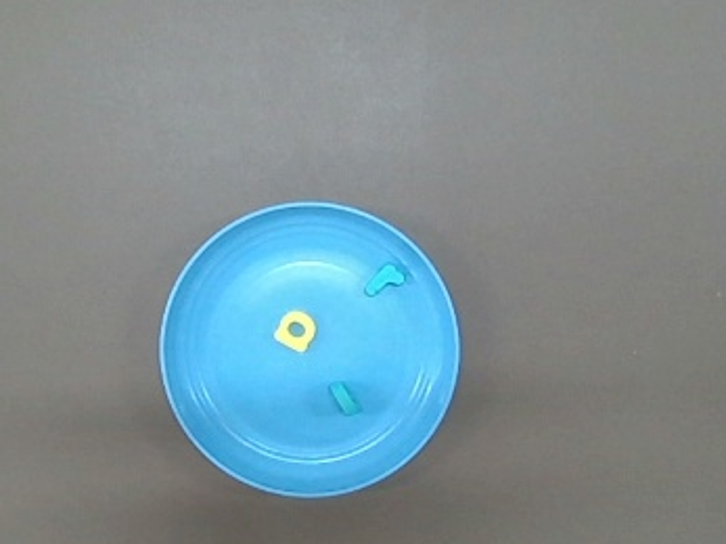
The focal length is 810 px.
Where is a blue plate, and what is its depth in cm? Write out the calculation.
Pixel: (310, 344)
Opposite edges: (162, 350), (459, 350)
Size in the image = 459 - 162 = 297 px
True size ≈ 19.6 cm
Distance = focal length · true size / size in the image = 810 · 19.6 / 297 = 53.5 cm
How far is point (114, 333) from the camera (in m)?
0.561
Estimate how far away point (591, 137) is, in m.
0.536
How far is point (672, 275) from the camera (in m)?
0.548
